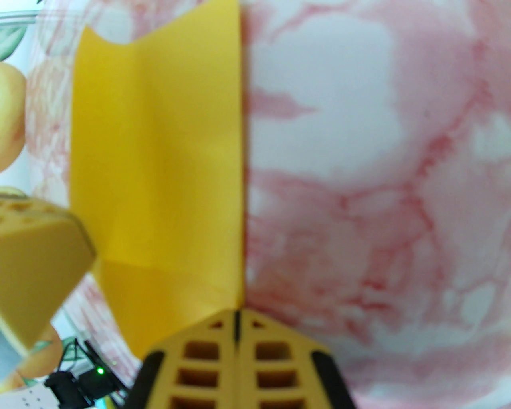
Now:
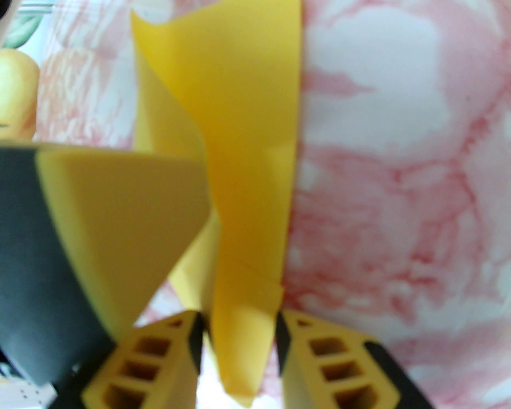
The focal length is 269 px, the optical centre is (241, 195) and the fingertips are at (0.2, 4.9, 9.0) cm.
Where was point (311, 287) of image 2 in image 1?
[267, 306]
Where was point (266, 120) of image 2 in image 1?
[213, 145]
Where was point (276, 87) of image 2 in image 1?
[220, 111]
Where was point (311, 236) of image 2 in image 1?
[262, 259]
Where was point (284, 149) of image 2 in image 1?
[230, 174]
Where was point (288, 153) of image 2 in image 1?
[234, 179]
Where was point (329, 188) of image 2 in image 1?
[274, 213]
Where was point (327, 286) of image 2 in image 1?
[282, 306]
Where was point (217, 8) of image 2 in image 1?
[167, 31]
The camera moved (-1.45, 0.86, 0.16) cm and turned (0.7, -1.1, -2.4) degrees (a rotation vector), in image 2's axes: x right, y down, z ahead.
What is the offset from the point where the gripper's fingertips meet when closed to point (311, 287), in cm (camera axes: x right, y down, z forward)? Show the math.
Match in image 1: (267, 306)
Lens distortion: too large to triangulate
Depth by eye ≈ 8.3 cm
Right of the camera ≈ 2.3 cm
Down from the camera ≈ 3.1 cm
Offset = (right, down, depth) − fingertips = (2.3, 3.1, 8.3) − (0.2, 4.9, 9.0) = (2.1, -1.8, -0.7) cm
Between the fingers? no
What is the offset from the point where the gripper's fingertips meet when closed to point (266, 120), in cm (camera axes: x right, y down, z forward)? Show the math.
Match in image 1: (213, 145)
Lens distortion: small
Without the rotation = (213, 145) rotated by (-0.7, 1.1, 2.4) degrees = (220, 147)
Shift in x = 220 − 266 = -46 px
Pixels from centre = 220 − 241 = -21 px
Depth = (focal length × move right − pixels from centre × move ahead) ÷ shift = (269 × (-1.45) − (-21) × 0.16) ÷ (-46) = (-390.05 − (-3.36)) ÷ (-46) = -386.69 ÷ (-46) = 8.4 cm
Right of the camera = (x − centre x) × depth ÷ focal length = (266 − 241) × 8.4 ÷ 269 = 0.8 cm
Down from the camera = (y − centre y) × depth ÷ focal length = (120 − 195) × 8.4 ÷ 269 = -2.3 cm
Offset = (right, down, depth) − fingertips = (0.8, -2.3, 8.4) − (0.2, 4.9, 9.0) = (0.6, -7.2, -0.6) cm
Between the fingers? no
